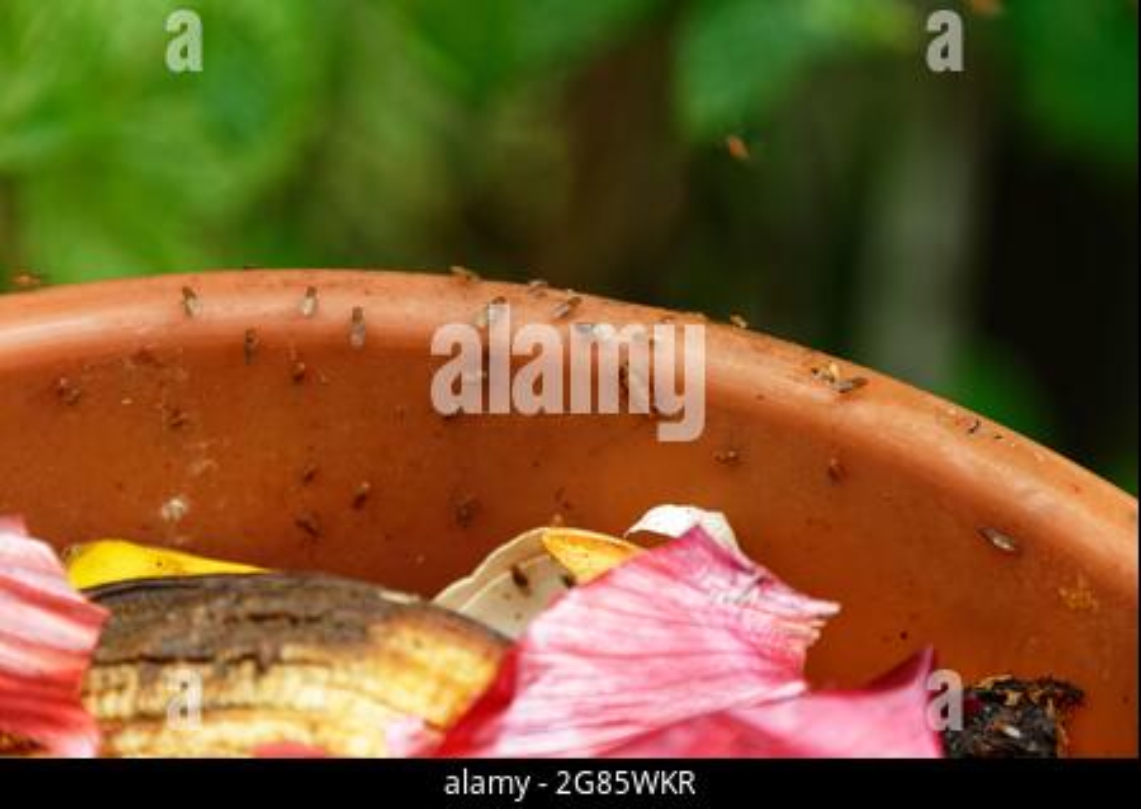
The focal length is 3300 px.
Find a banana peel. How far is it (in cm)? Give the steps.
Position in the image: (302, 645)
Edge pixels: (90, 670), (637, 549)
Size in the image = sqrt((637 - 90)^2 + (670 - 549)^2) = 560 px
Actual size: about 5.2 cm
Depth = focal length * actual size / size in the image = 3300 * 5.2 / 560 = 30.6 cm
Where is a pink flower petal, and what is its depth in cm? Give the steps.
Position in the image: (647, 655)
Edge pixels: (439, 751), (830, 604)
Size in the image = sqrt((830 - 439)^2 + (751 - 604)^2) = 418 px
Actual size: about 3.9 cm
Depth = focal length * actual size / size in the image = 3300 * 3.9 / 418 = 30.8 cm
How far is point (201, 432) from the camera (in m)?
0.349
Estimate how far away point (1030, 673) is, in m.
0.327
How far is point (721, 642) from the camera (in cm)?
31.1
